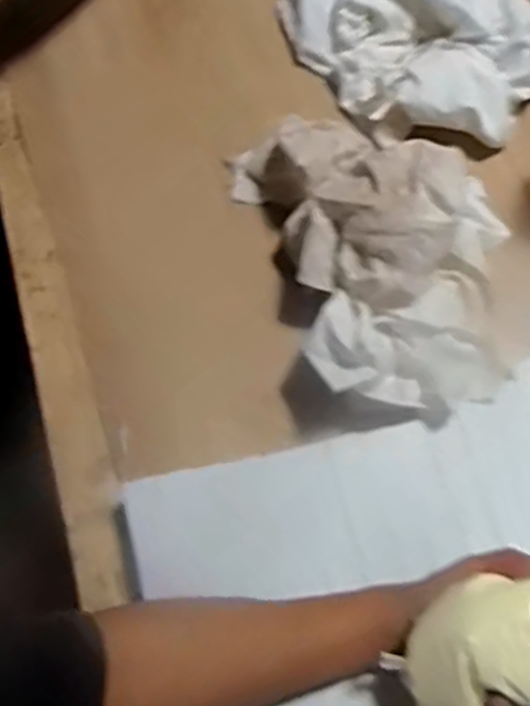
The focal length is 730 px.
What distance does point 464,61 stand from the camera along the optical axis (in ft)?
2.117

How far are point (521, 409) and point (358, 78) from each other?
335 mm

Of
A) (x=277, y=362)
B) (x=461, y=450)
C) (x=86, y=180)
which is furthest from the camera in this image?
(x=86, y=180)

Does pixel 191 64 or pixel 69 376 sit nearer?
pixel 69 376

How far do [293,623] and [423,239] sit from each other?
0.888 feet

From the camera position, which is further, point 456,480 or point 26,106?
point 26,106

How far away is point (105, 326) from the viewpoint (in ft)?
2.074

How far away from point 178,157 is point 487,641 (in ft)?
1.597

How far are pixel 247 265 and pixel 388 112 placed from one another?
18.3cm

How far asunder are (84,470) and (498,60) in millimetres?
497

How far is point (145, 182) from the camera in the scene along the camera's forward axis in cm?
68.2

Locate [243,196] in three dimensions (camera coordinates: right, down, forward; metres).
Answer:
(-0.019, -0.140, 0.665)

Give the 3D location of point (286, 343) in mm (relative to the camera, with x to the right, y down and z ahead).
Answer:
(18, -8, 617)

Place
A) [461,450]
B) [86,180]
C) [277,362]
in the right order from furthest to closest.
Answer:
[86,180] > [277,362] > [461,450]

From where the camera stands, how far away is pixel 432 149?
56.6 cm

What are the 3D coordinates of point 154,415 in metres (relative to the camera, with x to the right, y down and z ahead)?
(-0.090, 0.051, 0.606)

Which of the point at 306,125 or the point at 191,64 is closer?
the point at 306,125

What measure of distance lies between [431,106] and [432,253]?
164mm

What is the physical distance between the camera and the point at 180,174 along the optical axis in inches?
26.85

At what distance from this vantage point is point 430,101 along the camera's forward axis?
2.021ft

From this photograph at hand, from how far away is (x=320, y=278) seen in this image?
22.42 inches

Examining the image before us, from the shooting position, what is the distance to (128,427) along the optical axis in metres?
0.607

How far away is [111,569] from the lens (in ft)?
1.891
